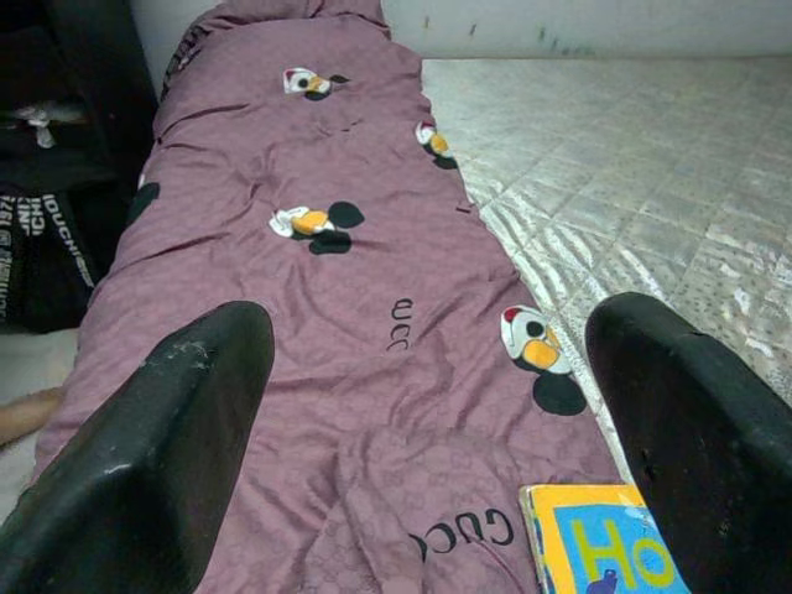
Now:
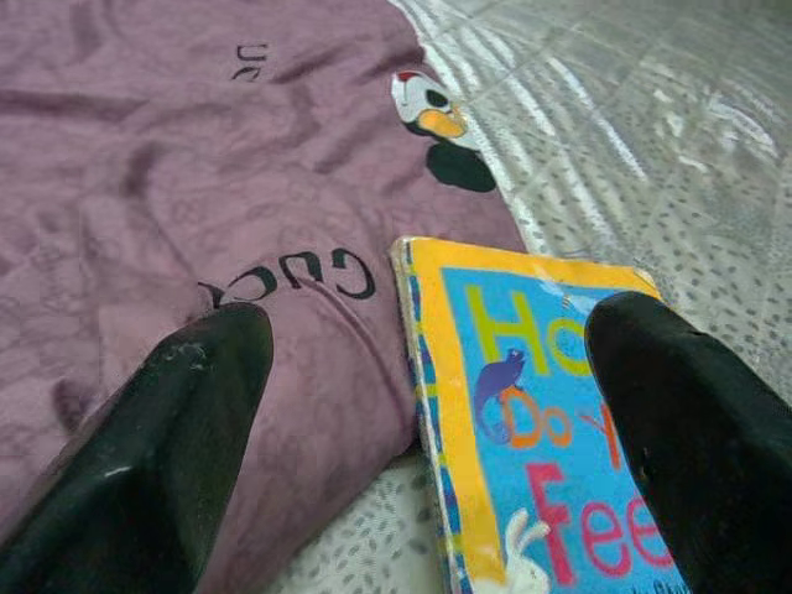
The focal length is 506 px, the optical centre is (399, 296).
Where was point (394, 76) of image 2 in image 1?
[502, 316]
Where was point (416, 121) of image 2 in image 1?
[522, 356]
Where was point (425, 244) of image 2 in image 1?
[541, 491]
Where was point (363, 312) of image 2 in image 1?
[508, 554]
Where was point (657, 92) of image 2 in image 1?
[724, 266]
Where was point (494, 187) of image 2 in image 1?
[585, 406]
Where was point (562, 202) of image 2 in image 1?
hidden
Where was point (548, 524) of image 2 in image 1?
out of view
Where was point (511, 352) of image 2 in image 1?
[607, 571]
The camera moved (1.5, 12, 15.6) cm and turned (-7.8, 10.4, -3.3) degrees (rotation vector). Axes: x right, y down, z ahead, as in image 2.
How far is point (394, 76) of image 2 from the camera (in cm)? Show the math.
Same point in image 1: (502, 316)
Lens distortion: small
Without the rotation = (502, 316) rotated by (7.8, -10.4, 3.3) degrees = (410, 250)
Shift in y = 250 - 76 = 174 px
Pixels from centre = 250 - 296 = -46 px
Depth = (focal length * move down - pixels from centre * move ahead) / shift = (506 * 12 - (-46) * 15.6) / 174 = (6072 - (-717.6)) / 174 = 6789.6 / 174 = 39.0 cm
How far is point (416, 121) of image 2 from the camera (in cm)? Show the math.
Same point in image 1: (522, 356)
Lens distortion: small
Without the rotation = (522, 356) rotated by (7.8, -10.4, 3.3) degrees = (426, 290)
Shift in y = 290 - 121 = 169 px
Pixels from centre = 290 - 296 = -6 px
Depth = (focal length * move down - pixels from centre * move ahead) / shift = (506 * 12 - (-6) * 15.6) / 169 = (6072 - (-93.6)) / 169 = 6165.6 / 169 = 36.5 cm
